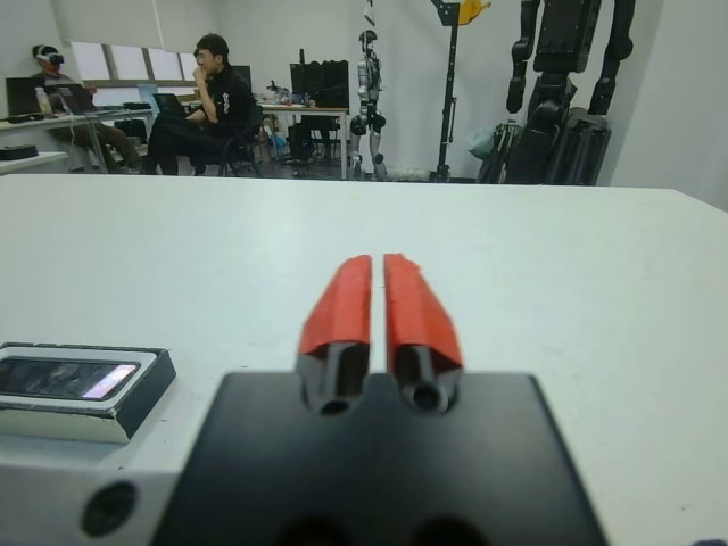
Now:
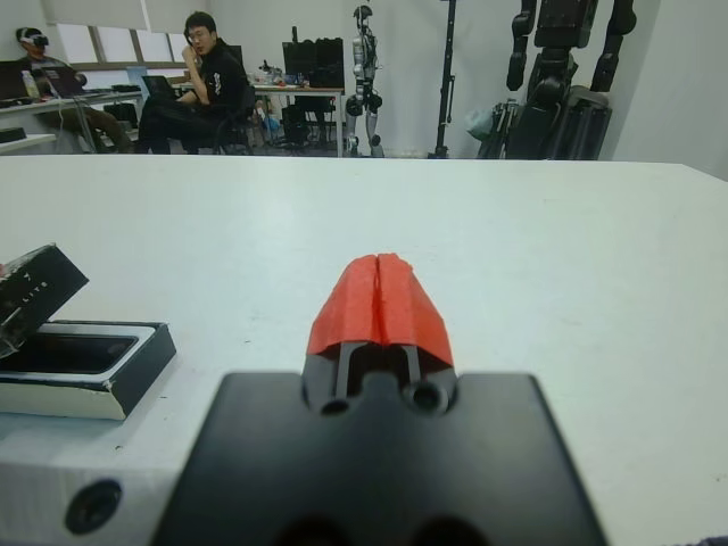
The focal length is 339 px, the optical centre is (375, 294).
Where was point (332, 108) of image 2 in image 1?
[337, 127]
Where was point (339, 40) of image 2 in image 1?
[345, 62]
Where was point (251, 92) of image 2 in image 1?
[259, 111]
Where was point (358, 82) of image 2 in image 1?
[363, 103]
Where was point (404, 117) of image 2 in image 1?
[407, 136]
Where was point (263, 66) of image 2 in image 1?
[270, 86]
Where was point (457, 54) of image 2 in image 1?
[459, 76]
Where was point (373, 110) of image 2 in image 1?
[377, 130]
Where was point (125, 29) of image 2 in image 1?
[138, 47]
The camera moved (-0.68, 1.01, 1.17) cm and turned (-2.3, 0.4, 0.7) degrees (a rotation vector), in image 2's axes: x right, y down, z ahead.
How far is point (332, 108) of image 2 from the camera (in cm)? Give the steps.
Same point in image 1: (337, 127)
Lens distortion: small
Without the rotation = (337, 127) rotated by (2.3, -0.4, -0.7) degrees = (332, 110)
Shift in y = 110 − 108 = 2 px, too small to triangulate
Depth ≈ 274.6 cm
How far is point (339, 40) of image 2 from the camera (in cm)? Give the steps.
Same point in image 1: (345, 62)
Lens distortion: small
Without the rotation = (345, 62) rotated by (2.3, -0.4, -0.7) degrees = (339, 42)
Shift in y = 42 − 40 = 2 px, too small to triangulate
Depth ≈ 233.8 cm
